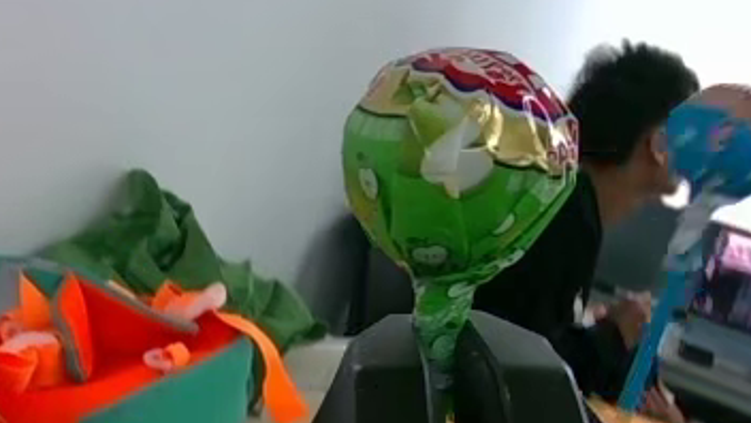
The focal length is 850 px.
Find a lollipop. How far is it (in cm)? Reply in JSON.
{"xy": [459, 144], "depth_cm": 9.0}
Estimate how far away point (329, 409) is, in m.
0.076
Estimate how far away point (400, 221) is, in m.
0.093
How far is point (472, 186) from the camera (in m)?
0.090
